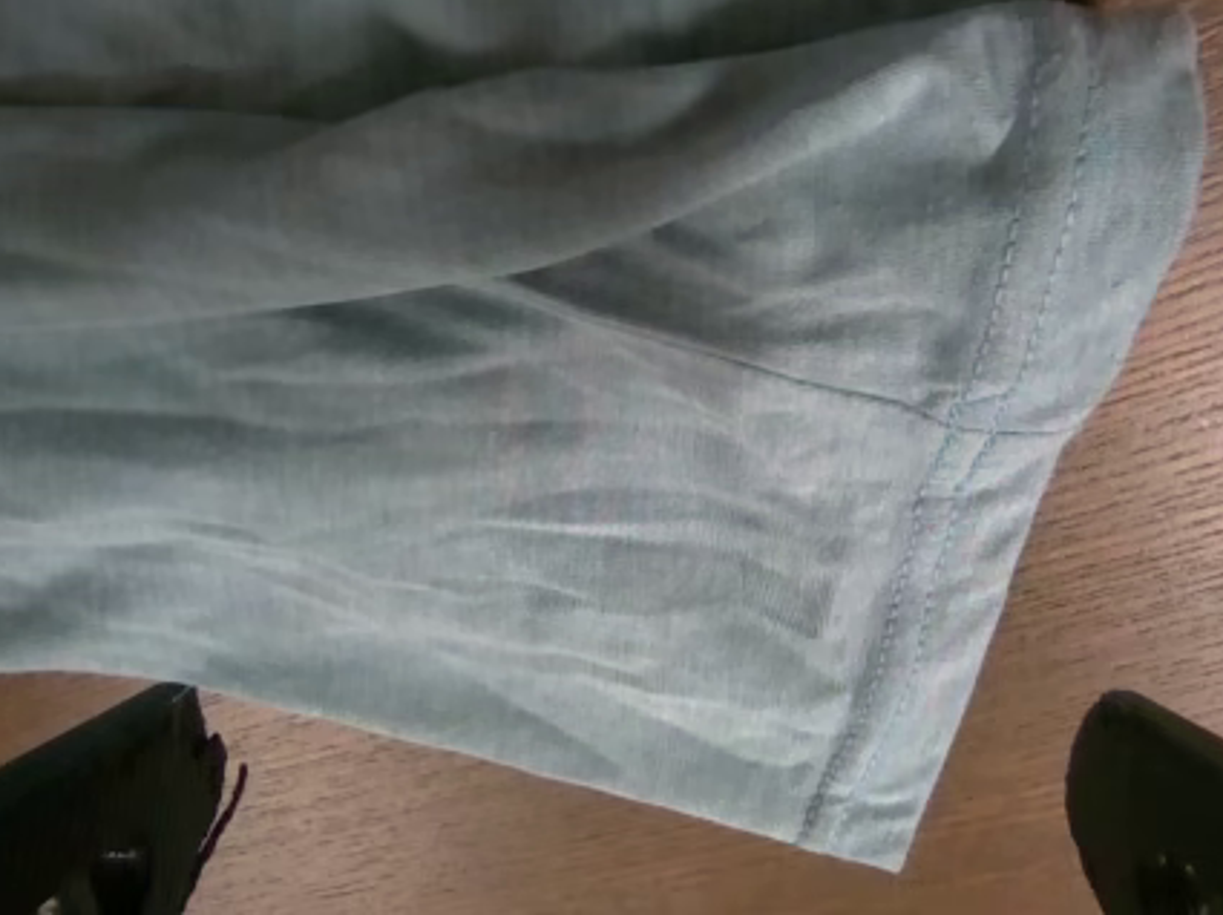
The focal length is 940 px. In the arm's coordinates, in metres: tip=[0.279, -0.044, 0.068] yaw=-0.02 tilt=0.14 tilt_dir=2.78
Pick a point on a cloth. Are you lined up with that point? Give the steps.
Cloth: pixel (441, 283)
Spot straight below the gripper: (698, 439)
Gap right in the image ≈ -0.045 m
Gap up in the image ≈ 0.026 m
Image right, in the arm's axes = (cos(yaw), sin(yaw)) = (cos(-0.02), sin(-0.02)) = (1.000, -0.020)
Image up, in the arm's axes = (-sin(yaw), cos(yaw)) = (0.020, 1.000)
Move = gap right · image right + gap up · image up = -0.045 · (1.000, -0.020) + 0.026 · (0.020, 1.000) = (-0.044, 0.027) m
Goal = tip + move = (0.279, -0.044) + (-0.044, 0.027) = (0.235, -0.017) m
Distance to move = √((-0.044)² + 0.027²) = 0.052 m
Lined up (within 0.02 m)? 0.052 ≥ 0.02, so no
